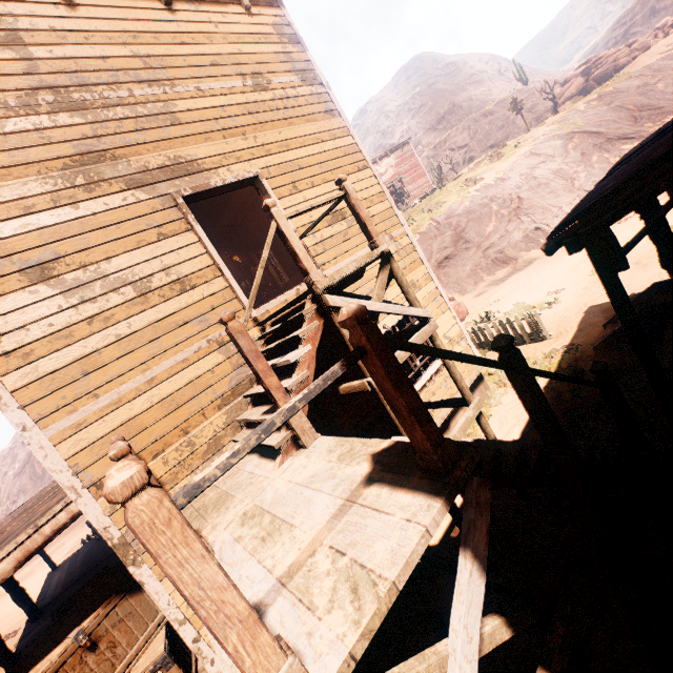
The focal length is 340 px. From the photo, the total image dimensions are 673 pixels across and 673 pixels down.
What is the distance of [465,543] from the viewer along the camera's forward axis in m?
2.02

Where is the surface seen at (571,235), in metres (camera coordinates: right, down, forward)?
(3.10, -1.34, 4.44)

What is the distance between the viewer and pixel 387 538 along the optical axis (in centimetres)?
185

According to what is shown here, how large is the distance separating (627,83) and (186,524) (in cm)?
3719

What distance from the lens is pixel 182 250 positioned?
532cm

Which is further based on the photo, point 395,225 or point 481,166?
point 481,166

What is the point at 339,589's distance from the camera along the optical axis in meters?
1.73

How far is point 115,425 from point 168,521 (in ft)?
12.7

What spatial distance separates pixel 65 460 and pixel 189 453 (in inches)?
54.7

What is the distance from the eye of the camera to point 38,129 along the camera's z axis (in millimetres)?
4605

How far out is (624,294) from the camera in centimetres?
427

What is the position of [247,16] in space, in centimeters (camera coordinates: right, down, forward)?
(-187, -673, 707)

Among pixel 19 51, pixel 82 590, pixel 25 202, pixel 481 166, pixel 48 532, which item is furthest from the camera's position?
pixel 481 166

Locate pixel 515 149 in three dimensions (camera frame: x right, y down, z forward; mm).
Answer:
(14011, -14587, 26297)

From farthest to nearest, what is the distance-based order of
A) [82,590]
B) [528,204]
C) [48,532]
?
1. [528,204]
2. [82,590]
3. [48,532]

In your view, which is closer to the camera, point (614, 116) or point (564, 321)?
point (564, 321)

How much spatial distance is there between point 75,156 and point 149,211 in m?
1.14

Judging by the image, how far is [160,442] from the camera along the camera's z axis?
462cm

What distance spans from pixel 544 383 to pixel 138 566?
8802mm

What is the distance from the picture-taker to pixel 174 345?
4949 millimetres

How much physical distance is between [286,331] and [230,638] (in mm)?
4682

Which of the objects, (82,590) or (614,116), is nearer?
(82,590)

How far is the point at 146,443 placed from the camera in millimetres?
4516
